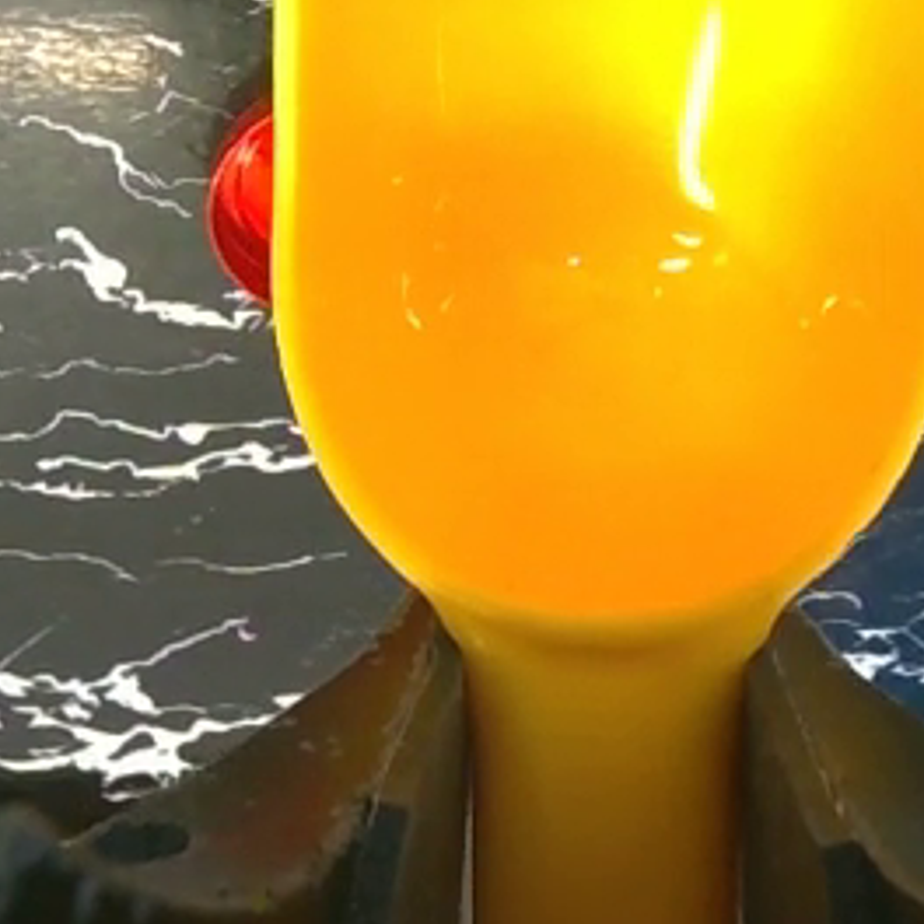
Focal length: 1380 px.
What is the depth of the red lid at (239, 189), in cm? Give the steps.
Actual span ≈ 4.0 cm
Edges: (239, 120), (239, 285)
Apparent span = 285 - 120 = 165 px
Distance from the camera = focal length × actual span / apparent span = 1380 × 4.0 / 165 = 33.5 cm
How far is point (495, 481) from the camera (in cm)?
11.2
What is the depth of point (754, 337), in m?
0.112
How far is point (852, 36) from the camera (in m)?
0.114
